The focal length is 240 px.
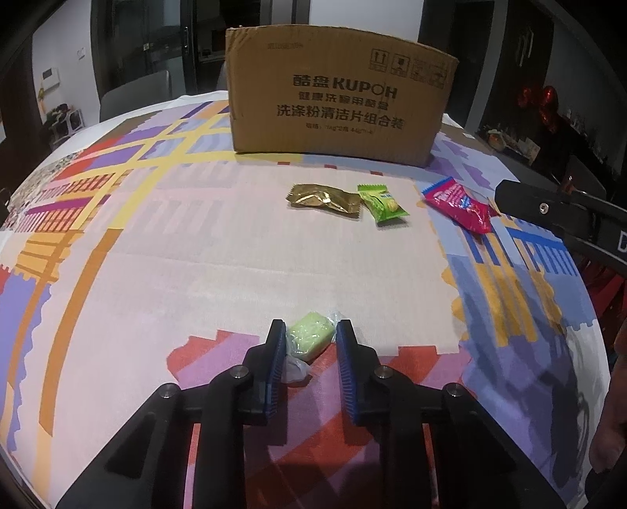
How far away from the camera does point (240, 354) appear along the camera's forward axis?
0.389ft

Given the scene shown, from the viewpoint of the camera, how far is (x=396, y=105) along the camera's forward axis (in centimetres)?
19.5

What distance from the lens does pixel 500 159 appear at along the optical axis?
60.24 inches

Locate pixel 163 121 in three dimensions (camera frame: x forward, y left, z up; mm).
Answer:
(371, 312, 307)

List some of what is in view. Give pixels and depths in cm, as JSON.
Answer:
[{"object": "pale green candy", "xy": [310, 340], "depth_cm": 11.5}]

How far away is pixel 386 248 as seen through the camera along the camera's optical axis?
17.2cm

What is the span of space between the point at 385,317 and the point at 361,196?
108 millimetres

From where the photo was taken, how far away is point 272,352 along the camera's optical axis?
0.286ft

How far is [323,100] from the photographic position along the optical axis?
0.197 m

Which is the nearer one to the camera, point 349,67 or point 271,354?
point 271,354

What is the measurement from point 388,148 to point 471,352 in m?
0.223

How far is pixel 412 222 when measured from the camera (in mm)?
192

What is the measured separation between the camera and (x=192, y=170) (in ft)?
0.750

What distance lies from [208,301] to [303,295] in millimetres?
59

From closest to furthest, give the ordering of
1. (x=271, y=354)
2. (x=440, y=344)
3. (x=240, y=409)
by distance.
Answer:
(x=240, y=409) → (x=271, y=354) → (x=440, y=344)

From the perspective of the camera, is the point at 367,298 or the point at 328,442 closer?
the point at 328,442

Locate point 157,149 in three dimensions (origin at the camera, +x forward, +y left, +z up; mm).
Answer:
(273, 226, 172)

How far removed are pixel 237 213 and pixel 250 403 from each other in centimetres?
15.4
